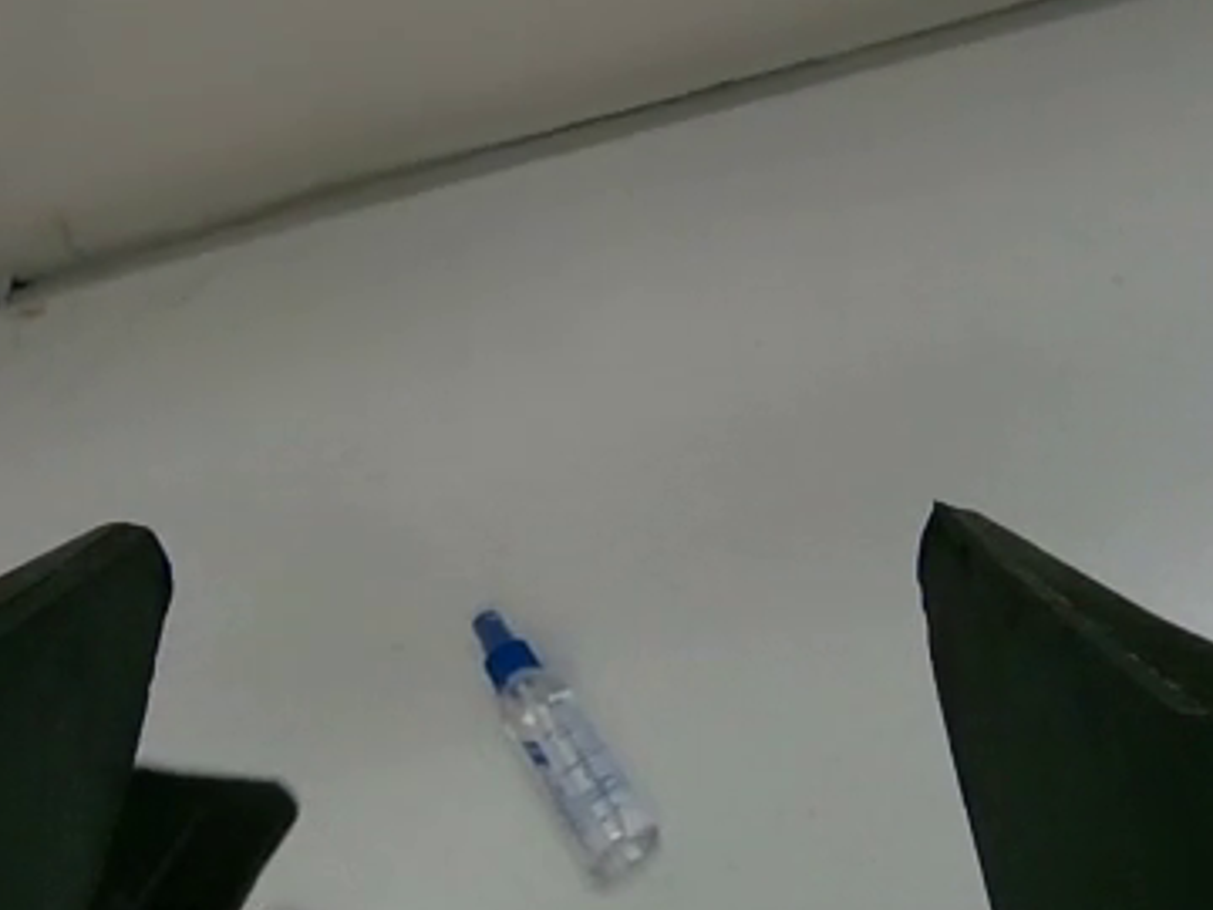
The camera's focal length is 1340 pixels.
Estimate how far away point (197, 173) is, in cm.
82.7
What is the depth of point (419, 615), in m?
0.637
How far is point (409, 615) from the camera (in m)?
0.640
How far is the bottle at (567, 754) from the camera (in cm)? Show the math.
Real size ~ 12.8 cm
Opposite edges: (482, 612), (634, 866)
Size in the image = sqrt((634 - 482)**2 + (866 - 612)**2) = 296 px
Depth = focal length * real size / size in the image = 1340 * 12.8 / 296 = 57.9 cm
